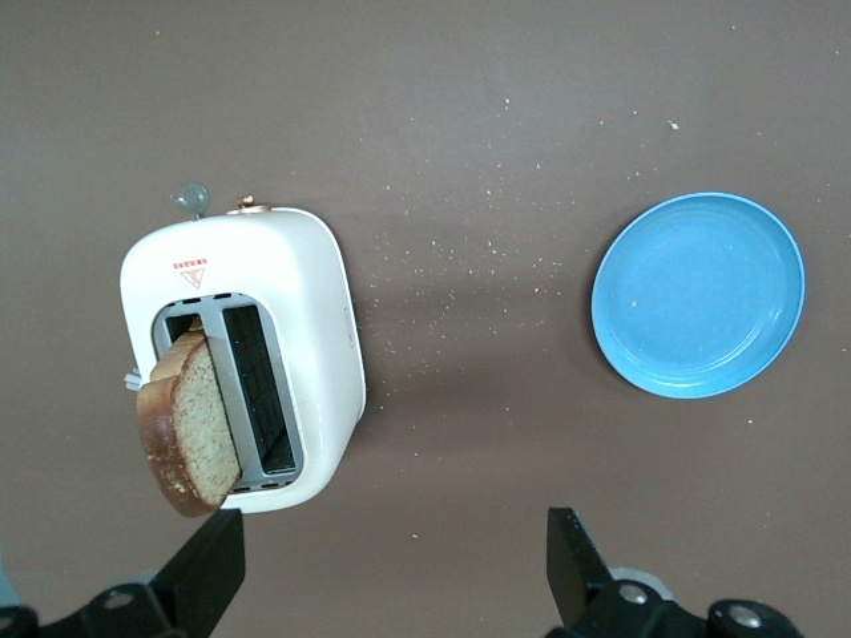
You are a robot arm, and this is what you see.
Suppose the image is mirrored so that its top and bottom trade places. Is the toaster then on the left or right side? left
Turning the picture 90 degrees clockwise into portrait, which half would hold the blue plate at column 698, row 295, the bottom or top? bottom
Facing the same way as the lens, would the blue plate at column 698, row 295 be off to your left or right? right
Once the photo is flipped top to bottom, which side of the frame holds the toaster, left or right? left
